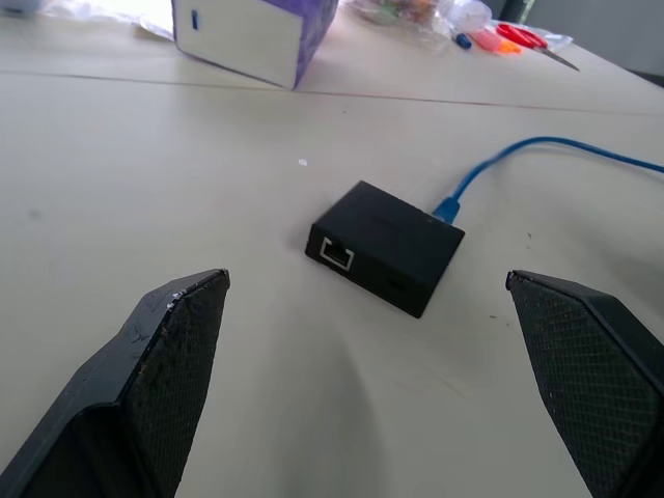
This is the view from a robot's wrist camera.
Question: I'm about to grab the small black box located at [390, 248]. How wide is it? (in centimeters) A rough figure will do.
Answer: 6 centimeters

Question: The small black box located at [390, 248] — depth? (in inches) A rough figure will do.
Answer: 7 inches

